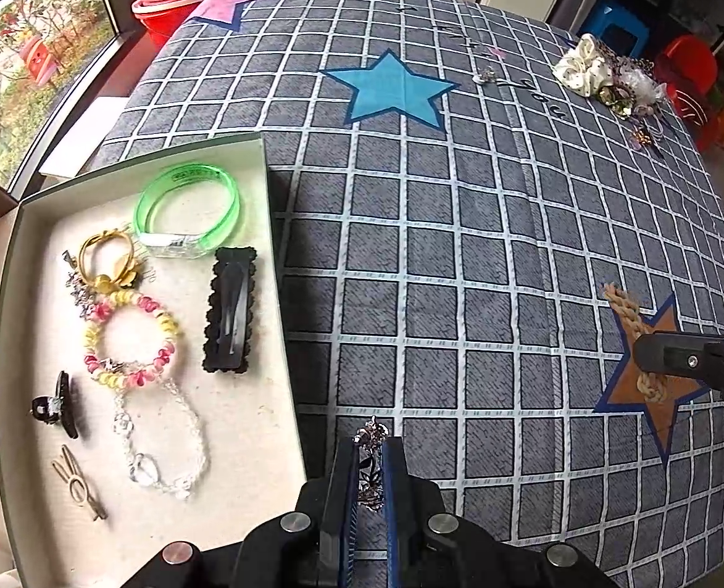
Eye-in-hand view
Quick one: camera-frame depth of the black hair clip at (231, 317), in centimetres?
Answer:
22.1 cm from the camera.
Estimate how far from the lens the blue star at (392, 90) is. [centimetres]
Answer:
Depth: 32.7 cm.
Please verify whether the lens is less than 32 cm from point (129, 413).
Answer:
yes
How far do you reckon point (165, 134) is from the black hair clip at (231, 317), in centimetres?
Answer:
Roughly 19.4 cm.
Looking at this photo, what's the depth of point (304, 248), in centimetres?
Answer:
Close to 25.3 cm.
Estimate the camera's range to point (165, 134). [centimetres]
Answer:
Its depth is about 28.4 cm.
